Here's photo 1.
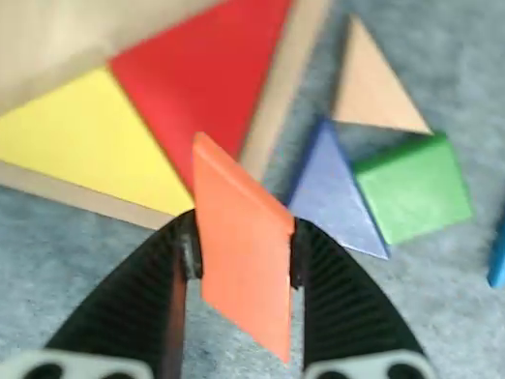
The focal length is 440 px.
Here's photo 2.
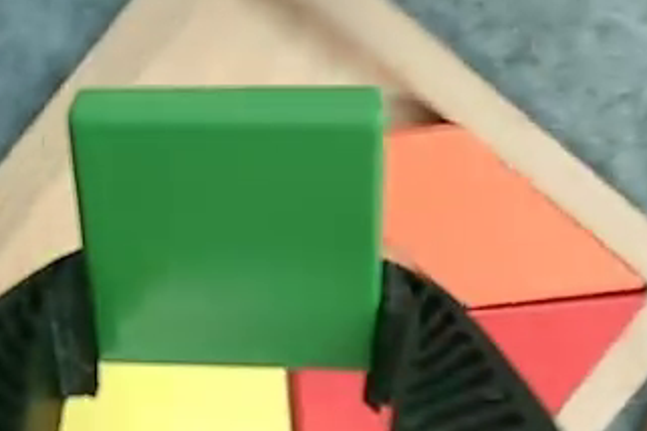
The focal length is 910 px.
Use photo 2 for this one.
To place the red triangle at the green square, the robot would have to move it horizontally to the left in the image.
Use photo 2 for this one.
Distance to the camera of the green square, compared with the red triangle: closer.
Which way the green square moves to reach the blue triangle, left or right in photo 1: left.
